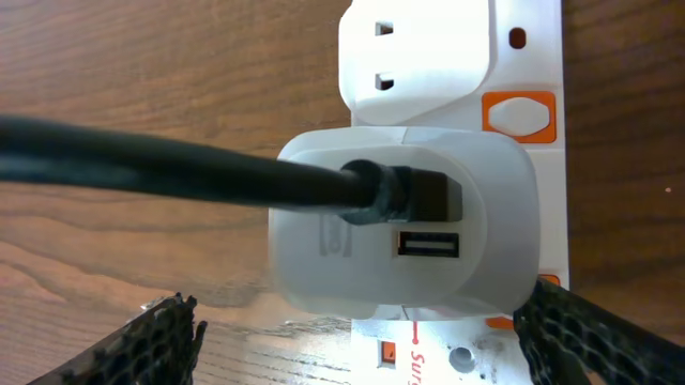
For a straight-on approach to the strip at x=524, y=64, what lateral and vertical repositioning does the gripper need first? 0.055 m to the right, 0.063 m up
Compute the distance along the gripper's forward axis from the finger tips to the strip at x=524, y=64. around 0.037 m
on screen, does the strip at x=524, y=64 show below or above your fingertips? above
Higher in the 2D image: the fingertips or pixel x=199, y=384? the fingertips
